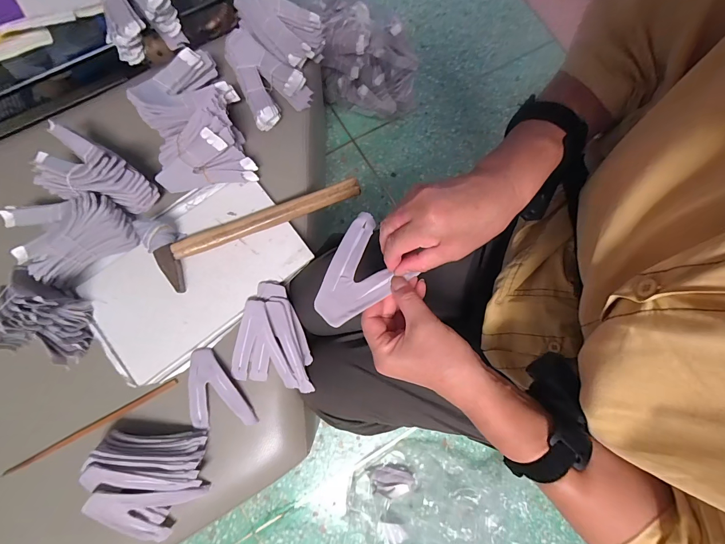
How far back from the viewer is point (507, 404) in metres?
0.270

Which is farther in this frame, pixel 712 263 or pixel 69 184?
pixel 69 184

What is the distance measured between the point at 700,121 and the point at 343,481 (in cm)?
87.6

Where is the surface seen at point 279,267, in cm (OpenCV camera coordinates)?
(-12.1, -0.6, 49.2)

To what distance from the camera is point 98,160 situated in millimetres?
427

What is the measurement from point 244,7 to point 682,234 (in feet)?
1.953

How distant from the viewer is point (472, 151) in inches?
39.58

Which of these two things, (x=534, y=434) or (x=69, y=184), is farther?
(x=69, y=184)

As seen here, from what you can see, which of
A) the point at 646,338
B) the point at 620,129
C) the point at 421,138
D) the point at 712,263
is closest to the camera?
the point at 712,263

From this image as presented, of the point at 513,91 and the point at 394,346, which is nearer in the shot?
the point at 394,346

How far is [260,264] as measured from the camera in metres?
0.491

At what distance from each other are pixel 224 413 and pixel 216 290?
168 millimetres

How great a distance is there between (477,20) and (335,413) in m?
1.275

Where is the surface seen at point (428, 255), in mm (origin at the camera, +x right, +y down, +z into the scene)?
(57, -14, 296)

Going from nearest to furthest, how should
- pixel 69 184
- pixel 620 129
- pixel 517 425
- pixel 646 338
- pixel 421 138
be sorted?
1. pixel 646 338
2. pixel 517 425
3. pixel 620 129
4. pixel 69 184
5. pixel 421 138

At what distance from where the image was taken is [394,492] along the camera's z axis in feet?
2.560

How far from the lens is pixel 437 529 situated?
724 millimetres

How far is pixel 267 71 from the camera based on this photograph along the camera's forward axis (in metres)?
0.514

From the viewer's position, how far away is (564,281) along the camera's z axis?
34.5 cm

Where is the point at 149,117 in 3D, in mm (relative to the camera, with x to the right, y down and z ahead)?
(-293, -213, 467)

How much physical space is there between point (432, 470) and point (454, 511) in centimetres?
8.5

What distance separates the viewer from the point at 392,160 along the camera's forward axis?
0.973m

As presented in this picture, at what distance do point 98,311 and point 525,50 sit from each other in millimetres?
1324
